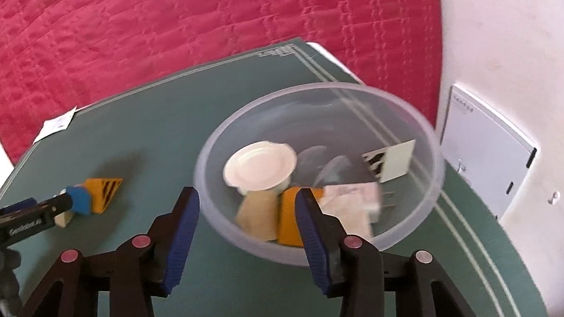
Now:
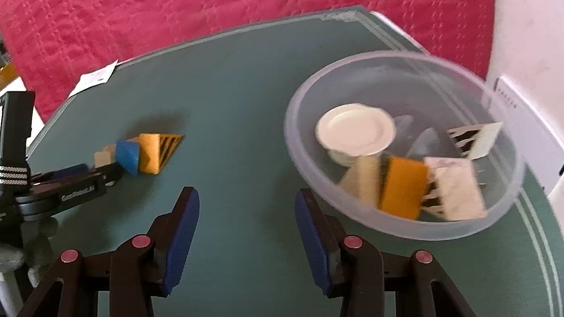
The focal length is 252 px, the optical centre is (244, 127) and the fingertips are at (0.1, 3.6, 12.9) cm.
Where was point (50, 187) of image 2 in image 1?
[1, 221]
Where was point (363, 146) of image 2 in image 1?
[263, 181]
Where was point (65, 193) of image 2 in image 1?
[13, 227]
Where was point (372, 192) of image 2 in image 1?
[268, 225]
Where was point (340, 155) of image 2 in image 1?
[241, 191]
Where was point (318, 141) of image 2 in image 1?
[223, 179]
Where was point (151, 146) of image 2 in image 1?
[96, 189]
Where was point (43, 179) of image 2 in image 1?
out of view
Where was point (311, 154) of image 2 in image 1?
[215, 191]
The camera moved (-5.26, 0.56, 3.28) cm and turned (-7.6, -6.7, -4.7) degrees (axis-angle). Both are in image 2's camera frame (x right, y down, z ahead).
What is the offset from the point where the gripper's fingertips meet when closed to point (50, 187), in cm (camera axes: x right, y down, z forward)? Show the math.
Match in image 1: (1, 221)
Lens distortion: too large to triangulate
Depth by eye ~ 14.3 cm
Right of the camera ~ -14.6 cm
Down from the camera ~ 4.5 cm
From the fingertips = (right, down, depth) - fingertips = (-14.6, 4.5, 14.3) - (0.1, 3.6, 12.9) = (-14.7, 0.9, 1.4) cm
Between the fingers? no
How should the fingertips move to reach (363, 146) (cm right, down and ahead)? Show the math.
Match in image 1: (263, 181)
Lens distortion: too large to triangulate
Depth by eye ~ 17.6 cm
Right of the camera ~ 9.0 cm
Down from the camera ~ 1.4 cm
From the fingertips = (right, down, depth) - fingertips = (9.0, 1.4, 17.6) - (0.1, 3.6, 12.9) = (8.9, -2.2, 4.7) cm
Between the fingers? no
